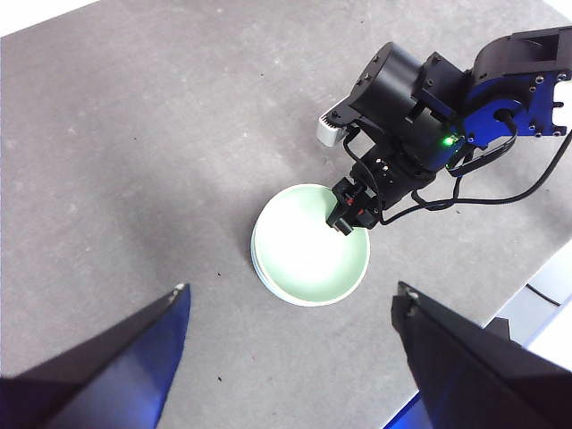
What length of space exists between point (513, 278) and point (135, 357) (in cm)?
57.3

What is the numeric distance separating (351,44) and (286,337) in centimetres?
52.3

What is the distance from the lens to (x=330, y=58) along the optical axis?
0.71 m

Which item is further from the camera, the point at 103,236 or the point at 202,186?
the point at 202,186

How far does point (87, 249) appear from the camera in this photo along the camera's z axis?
515 millimetres

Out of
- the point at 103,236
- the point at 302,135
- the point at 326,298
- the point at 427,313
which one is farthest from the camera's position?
the point at 302,135

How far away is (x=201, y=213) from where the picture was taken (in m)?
0.55

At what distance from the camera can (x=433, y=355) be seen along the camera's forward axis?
0.10 meters

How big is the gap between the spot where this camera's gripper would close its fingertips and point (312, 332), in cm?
38.8

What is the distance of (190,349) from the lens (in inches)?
18.61

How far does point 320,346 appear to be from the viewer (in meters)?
0.49

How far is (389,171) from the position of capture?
39.9cm

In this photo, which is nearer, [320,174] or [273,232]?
[273,232]

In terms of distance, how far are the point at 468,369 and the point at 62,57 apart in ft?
2.45

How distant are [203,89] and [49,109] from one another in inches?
8.89

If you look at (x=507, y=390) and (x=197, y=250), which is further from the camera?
(x=197, y=250)

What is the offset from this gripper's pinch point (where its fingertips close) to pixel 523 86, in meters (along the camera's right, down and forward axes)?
(0.165, -0.123, 0.171)

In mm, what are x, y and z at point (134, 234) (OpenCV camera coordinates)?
(-206, 26, 530)

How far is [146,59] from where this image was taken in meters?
0.66

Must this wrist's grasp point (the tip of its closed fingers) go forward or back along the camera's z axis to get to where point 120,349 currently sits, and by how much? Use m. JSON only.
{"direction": "back", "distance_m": 0.036}

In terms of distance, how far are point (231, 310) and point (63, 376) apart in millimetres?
430

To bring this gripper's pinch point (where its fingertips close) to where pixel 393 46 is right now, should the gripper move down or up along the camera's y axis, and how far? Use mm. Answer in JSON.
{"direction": "up", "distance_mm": 171}

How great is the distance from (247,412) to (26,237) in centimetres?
34.9

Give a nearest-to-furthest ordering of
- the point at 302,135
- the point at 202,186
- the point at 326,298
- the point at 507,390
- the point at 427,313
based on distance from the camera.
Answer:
the point at 507,390
the point at 427,313
the point at 326,298
the point at 202,186
the point at 302,135

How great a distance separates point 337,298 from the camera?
1.480ft

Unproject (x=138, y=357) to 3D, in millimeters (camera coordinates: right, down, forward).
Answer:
(-36, 33, 95)

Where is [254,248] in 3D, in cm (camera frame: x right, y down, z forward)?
(-4.5, 3.9, 47.2)
